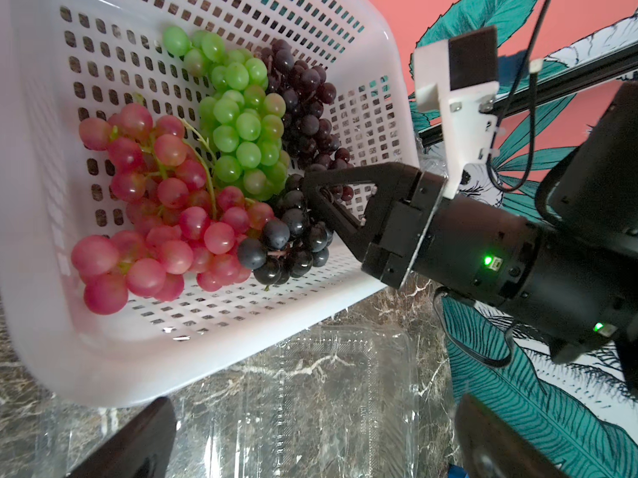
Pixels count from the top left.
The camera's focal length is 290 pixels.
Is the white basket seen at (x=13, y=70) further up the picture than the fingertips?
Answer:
Yes.
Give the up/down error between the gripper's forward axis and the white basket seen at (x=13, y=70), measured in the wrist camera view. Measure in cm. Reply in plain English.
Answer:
I'd say 9.4 cm up.
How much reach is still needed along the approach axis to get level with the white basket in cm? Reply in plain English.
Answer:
4.3 cm.
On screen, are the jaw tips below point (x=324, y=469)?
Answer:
No.
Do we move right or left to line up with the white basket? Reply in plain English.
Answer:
The white basket? left.
